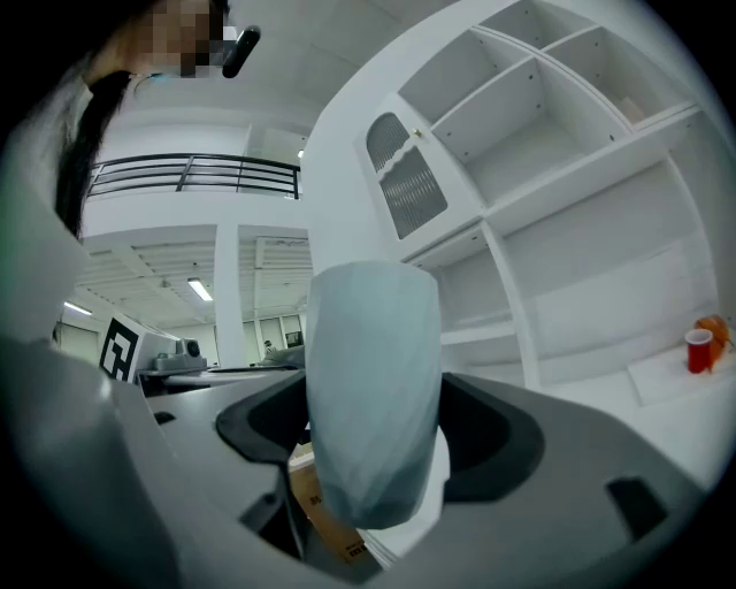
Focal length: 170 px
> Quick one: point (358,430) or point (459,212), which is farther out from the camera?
Looks like point (459,212).
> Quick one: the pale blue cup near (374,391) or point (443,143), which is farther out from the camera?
Looks like point (443,143).
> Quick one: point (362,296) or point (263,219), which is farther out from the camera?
Looks like point (263,219).
